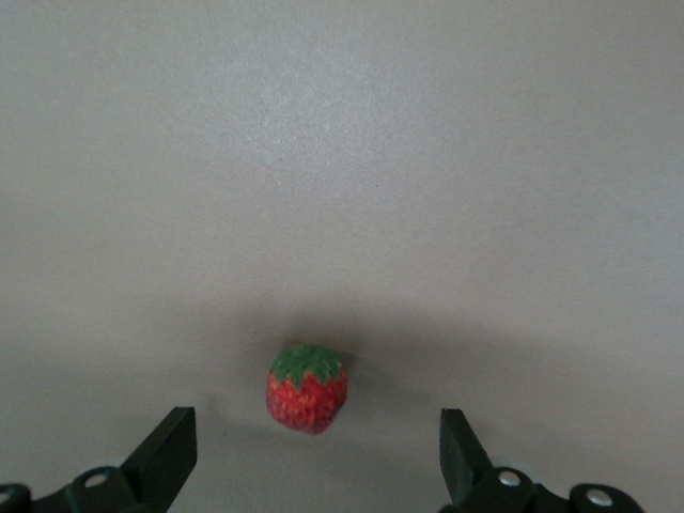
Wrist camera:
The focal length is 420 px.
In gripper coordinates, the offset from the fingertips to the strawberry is 0.004 metres to the left, 0.021 metres up and 0.011 metres back.
